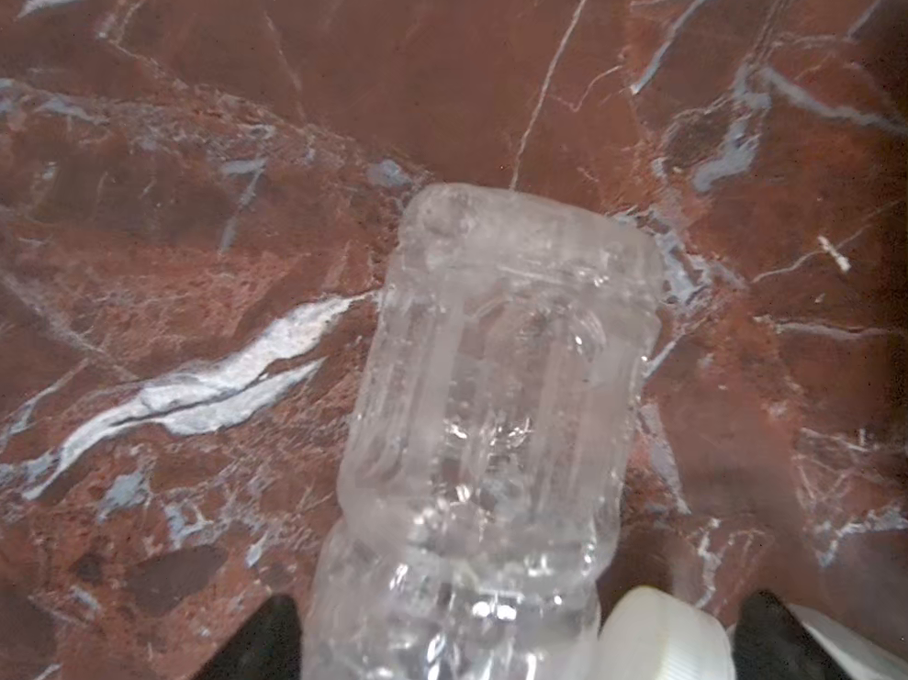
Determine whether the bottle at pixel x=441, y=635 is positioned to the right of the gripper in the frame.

no

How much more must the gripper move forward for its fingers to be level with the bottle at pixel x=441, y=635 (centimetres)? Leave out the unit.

1.3

